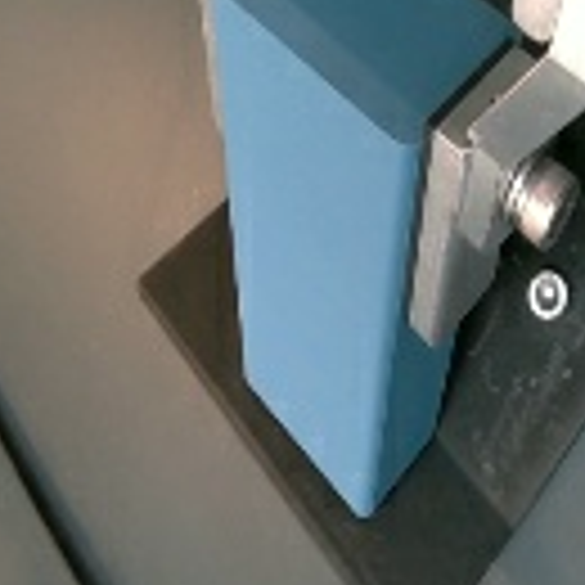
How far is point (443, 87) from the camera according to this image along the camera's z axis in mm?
115

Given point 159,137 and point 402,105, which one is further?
point 159,137

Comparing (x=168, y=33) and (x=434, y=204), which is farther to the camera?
(x=168, y=33)

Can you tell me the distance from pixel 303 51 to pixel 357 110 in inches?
0.54

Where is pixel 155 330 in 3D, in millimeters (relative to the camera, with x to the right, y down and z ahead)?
(-53, 11, 272)

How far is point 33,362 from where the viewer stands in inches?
12.48

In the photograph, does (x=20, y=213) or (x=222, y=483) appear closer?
(x=222, y=483)

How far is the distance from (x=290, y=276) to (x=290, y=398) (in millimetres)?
37

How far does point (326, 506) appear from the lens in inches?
7.60

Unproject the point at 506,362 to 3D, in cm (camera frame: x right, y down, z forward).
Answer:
(5.8, 1.4, 18.8)

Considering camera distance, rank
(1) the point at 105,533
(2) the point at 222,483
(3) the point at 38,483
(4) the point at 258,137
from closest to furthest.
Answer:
(4) the point at 258,137 → (2) the point at 222,483 → (1) the point at 105,533 → (3) the point at 38,483

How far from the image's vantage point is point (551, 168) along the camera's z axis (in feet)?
0.35

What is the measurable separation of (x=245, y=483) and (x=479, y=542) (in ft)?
0.30

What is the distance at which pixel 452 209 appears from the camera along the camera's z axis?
0.373 feet

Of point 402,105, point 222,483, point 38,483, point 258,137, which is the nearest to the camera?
point 402,105

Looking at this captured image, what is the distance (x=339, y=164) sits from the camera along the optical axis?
12.4 cm

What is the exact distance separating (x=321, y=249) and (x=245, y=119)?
0.081 ft

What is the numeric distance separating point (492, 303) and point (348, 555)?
0.211 ft

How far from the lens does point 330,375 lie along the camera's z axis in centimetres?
16.2

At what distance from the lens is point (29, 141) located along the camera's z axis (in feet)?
1.01

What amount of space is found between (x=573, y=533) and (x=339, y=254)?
0.10m

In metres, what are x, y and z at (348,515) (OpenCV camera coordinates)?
(0.016, 0.046, 0.192)

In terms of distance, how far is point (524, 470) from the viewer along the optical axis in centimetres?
18.7
